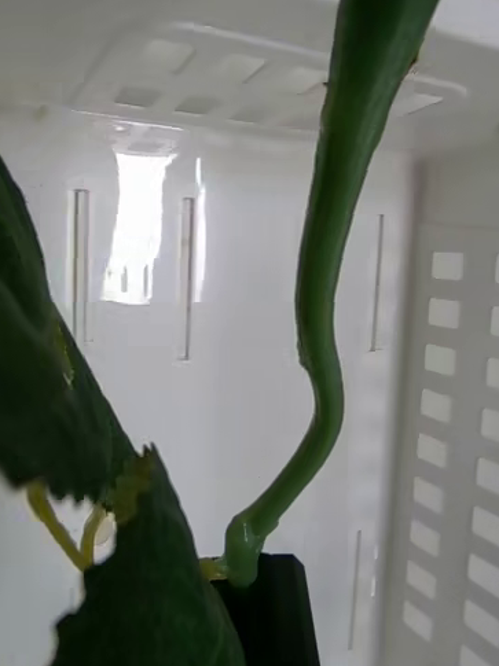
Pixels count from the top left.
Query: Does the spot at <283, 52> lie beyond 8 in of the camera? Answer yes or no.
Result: No.
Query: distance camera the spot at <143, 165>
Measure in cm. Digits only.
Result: 22.9
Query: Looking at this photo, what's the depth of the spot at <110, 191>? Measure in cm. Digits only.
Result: 22.5
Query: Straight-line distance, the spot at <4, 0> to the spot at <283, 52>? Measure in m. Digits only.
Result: 0.082
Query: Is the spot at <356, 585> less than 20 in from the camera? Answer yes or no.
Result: Yes.
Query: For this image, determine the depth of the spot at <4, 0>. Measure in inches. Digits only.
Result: 5.2
